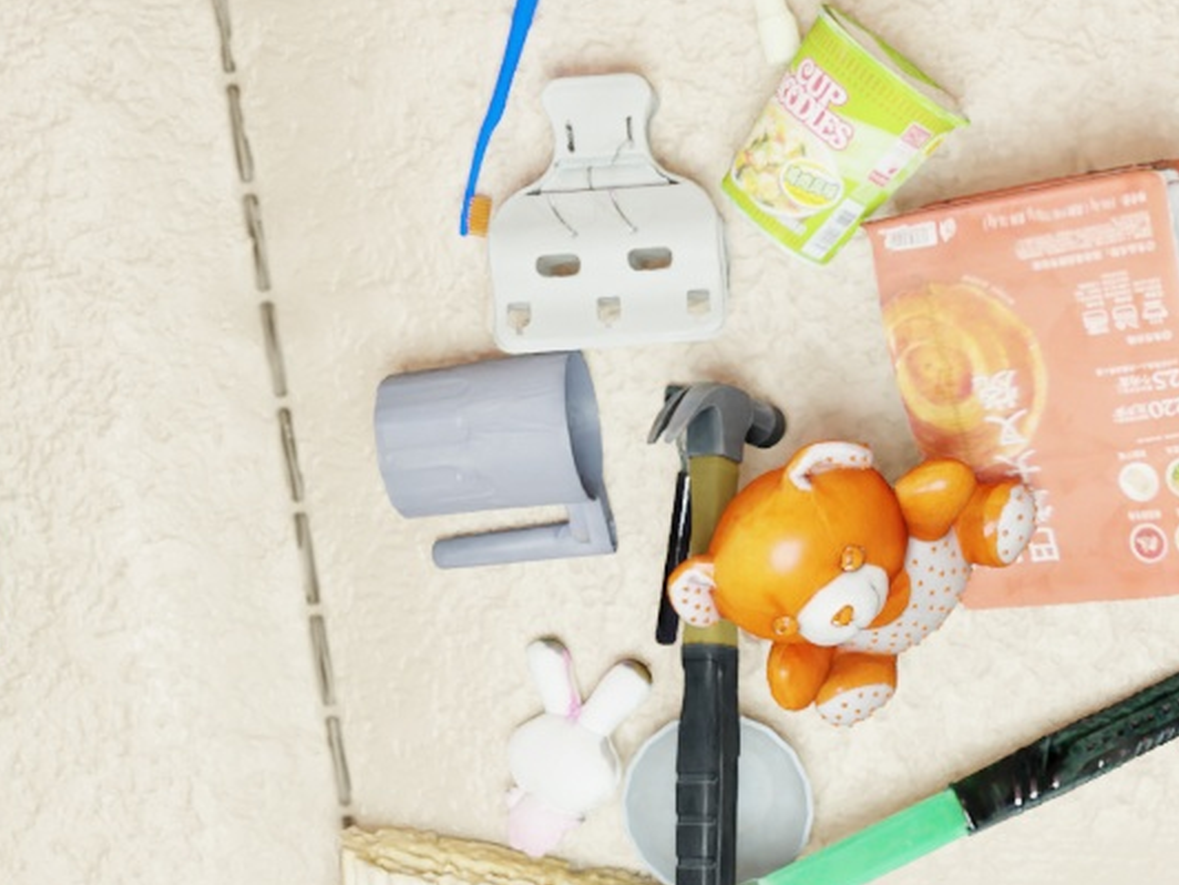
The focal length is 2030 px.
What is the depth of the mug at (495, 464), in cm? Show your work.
Edges: (379, 470), (601, 437)
True size ~ 12.1 cm
Size in pixels = sqrt((601 - 379)**2 + (470 - 437)**2) = 224 px
Depth = focal length * true size / size in pixels = 2030 * 12.1 / 224 = 109.7 cm
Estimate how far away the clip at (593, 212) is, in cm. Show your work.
Edges: (607, 72), (607, 347)
True size ~ 14.6 cm
Size in pixels = 347 - 72 = 275 px
Depth = focal length * true size / size in pixels = 2030 * 14.6 / 275 = 107.8 cm
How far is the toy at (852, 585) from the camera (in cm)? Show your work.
Edges: (1010, 478), (794, 711)
True size ~ 15.8 cm
Size in pixels = sqrt((1010 - 794)**2 + (711 - 478)**2) = 318 px
Depth = focal length * true size / size in pixels = 2030 * 15.8 / 318 = 100.9 cm
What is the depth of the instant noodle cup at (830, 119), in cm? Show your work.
Edges: (901, 54), (762, 231)
True size ~ 11.6 cm
Size in pixels = sqrt((901 - 762)**2 + (231 - 54)**2) = 225 px
Depth = focal length * true size / size in pixels = 2030 * 11.6 / 225 = 104.7 cm
